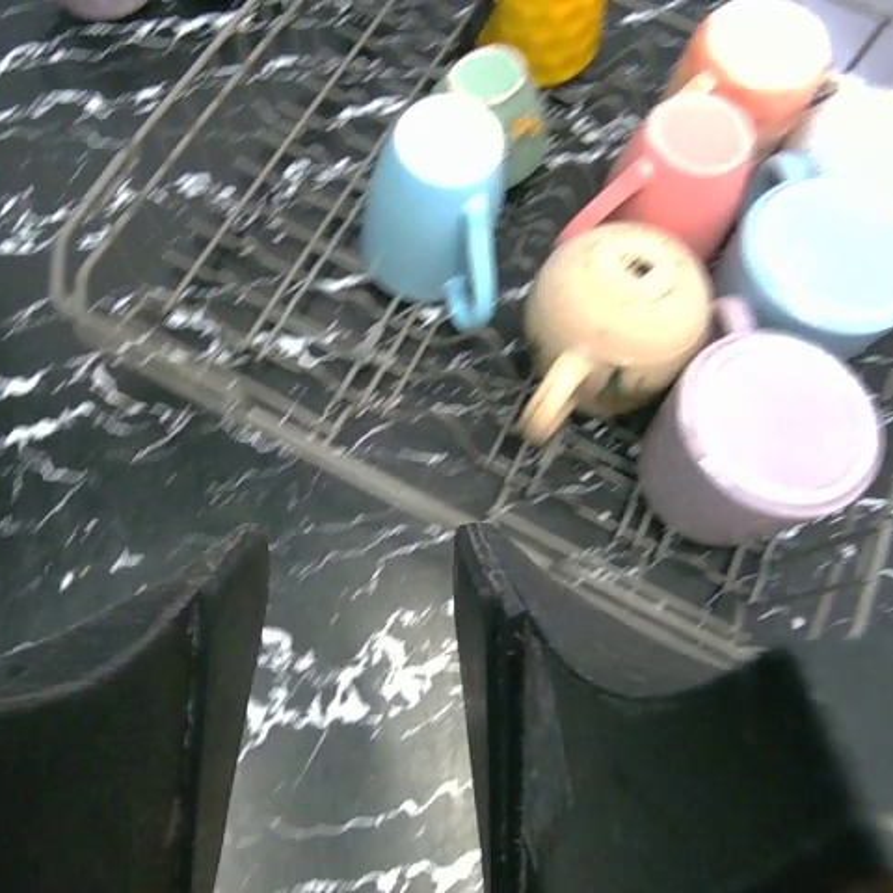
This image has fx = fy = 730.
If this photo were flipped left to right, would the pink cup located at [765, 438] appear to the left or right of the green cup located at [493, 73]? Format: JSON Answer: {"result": "left"}
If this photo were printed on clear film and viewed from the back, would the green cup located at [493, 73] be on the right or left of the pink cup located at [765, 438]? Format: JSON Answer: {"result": "right"}
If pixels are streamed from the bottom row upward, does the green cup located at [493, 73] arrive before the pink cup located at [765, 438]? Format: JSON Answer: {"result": "no"}
